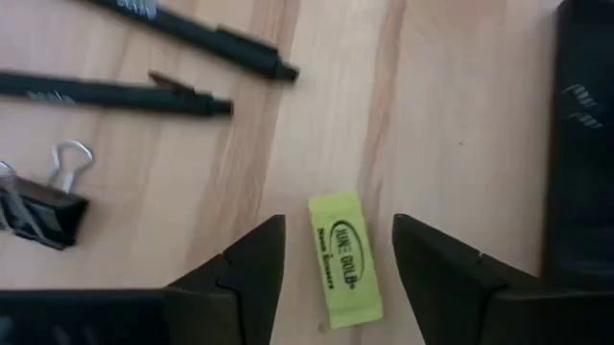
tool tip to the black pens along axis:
3.0cm
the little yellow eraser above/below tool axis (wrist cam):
1.7cm down
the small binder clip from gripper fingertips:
10.6cm
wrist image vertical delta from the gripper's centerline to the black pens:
4.2cm up
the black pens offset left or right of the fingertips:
8.8cm left
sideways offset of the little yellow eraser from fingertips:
0.3cm right
